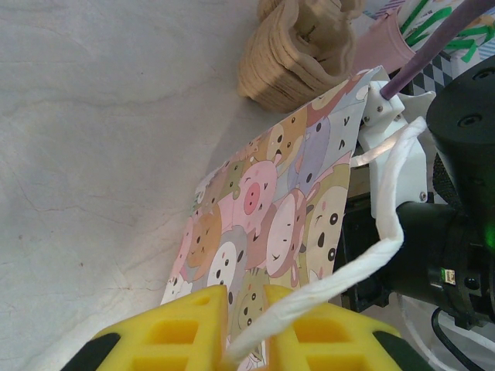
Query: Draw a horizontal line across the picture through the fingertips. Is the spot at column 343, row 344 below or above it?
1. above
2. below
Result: 2
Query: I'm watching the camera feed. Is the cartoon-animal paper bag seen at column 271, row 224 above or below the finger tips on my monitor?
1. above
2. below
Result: 1
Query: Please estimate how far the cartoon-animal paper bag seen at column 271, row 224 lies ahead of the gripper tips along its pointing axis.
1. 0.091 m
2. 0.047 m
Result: 1
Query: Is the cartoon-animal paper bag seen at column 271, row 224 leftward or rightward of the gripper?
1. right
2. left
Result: 1
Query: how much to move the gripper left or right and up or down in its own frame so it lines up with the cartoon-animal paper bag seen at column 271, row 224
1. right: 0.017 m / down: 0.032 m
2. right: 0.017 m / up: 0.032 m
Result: 1
